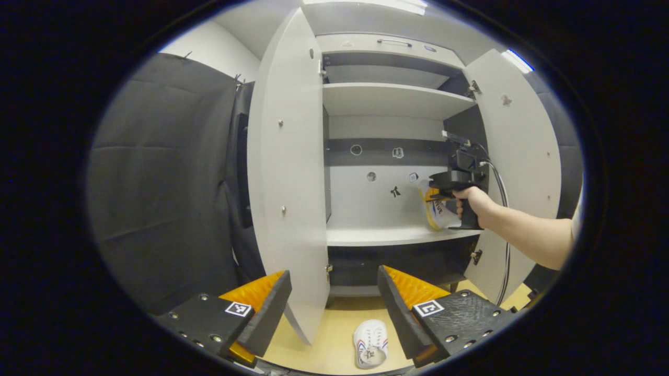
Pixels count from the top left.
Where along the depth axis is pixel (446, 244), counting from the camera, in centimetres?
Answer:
The camera is 60.9 cm from pixel (446, 244).
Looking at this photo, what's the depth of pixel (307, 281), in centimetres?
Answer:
Close to 24.3 cm.
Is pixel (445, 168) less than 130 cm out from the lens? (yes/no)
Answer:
yes
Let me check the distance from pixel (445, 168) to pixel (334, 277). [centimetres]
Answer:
Roughly 69.2 cm.
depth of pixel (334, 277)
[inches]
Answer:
Looks like 20.8 in.
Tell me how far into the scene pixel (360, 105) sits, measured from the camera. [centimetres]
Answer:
Estimated at 54.0 cm.
